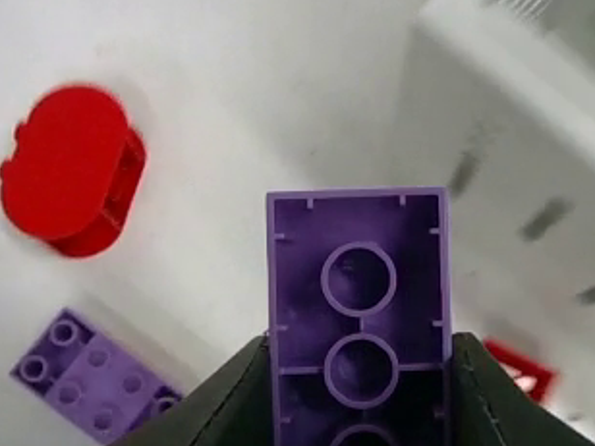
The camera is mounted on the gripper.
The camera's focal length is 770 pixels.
the surface at 443,31 distance from lens ... 7.9 inches
the surface at 487,114 distance from lens ... 8.4 inches
the surface at 213,155 distance from lens ... 13.0 inches
the surface at 0,381 distance from lens ... 12.1 inches
the surface at 58,24 distance from lens ... 13.8 inches
the surface at 404,47 distance from lens ... 13.5 inches
